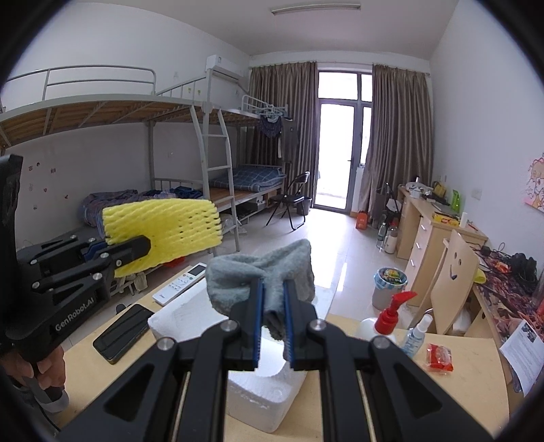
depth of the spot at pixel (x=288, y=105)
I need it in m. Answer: 3.15
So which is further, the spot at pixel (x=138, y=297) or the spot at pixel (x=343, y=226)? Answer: spot at pixel (x=343, y=226)
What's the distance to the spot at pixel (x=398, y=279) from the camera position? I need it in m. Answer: 1.36
